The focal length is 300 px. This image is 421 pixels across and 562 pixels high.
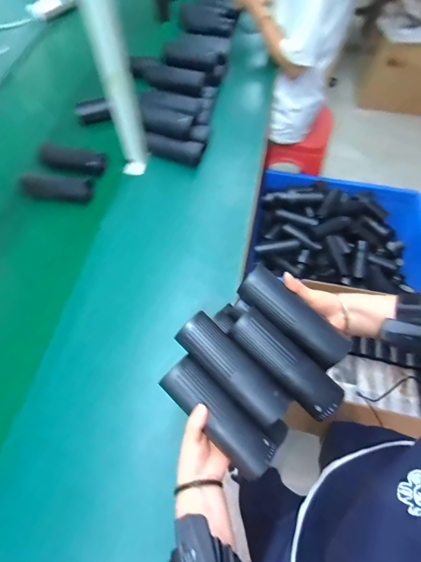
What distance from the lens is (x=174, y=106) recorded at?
773 mm

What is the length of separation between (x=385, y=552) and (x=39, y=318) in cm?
92.8

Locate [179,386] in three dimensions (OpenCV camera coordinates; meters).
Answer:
(-0.038, 0.129, 0.365)

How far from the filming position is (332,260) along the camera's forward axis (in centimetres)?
116.0

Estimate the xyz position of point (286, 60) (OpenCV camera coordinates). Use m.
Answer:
(0.240, -0.695, 0.933)

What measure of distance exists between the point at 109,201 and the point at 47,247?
0.245 meters

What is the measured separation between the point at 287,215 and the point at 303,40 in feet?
1.871

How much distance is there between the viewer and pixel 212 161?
0.830 metres

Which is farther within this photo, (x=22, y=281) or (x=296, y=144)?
(x=296, y=144)

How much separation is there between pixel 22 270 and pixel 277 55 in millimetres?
1042

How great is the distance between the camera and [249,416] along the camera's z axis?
37.5 centimetres

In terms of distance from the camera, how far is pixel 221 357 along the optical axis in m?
0.385

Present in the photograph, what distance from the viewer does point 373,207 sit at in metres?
1.293

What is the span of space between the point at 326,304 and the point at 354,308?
0.124ft

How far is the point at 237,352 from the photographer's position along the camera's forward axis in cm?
39.2

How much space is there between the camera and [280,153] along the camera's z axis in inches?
50.04

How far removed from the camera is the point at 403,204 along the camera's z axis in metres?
1.369

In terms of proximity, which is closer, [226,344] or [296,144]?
[226,344]

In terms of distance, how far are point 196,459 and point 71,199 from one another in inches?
25.96

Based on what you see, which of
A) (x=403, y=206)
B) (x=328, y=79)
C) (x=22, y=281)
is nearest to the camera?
(x=22, y=281)

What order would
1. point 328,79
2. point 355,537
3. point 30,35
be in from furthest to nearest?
point 328,79, point 30,35, point 355,537

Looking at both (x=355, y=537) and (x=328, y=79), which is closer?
(x=355, y=537)

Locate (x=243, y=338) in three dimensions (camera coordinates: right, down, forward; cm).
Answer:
(4.4, 7.6, 39.4)
